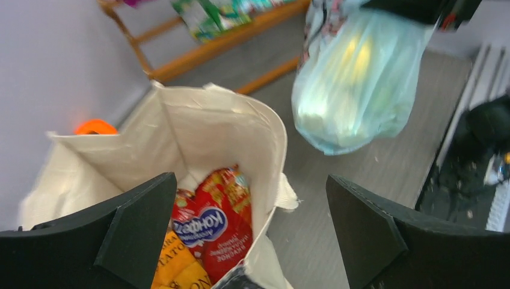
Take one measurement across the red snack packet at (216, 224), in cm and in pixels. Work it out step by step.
Physical span ≈ 13.7 cm
Opposite edges: (185, 244), (250, 203)
Apparent span = sqrt((250 - 185)^2 + (244 - 203)^2) = 77 px
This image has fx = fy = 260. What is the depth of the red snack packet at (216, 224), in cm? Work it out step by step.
Distance from the camera = focal length * physical span / apparent span = 260 * 13.7 / 77 = 46.3 cm
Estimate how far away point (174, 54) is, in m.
0.653
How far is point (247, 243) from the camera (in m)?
0.426
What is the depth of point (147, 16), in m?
0.619
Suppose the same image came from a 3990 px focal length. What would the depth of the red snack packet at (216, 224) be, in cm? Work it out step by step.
Distance from the camera = focal length * physical span / apparent span = 3990 * 13.7 / 77 = 709.9 cm
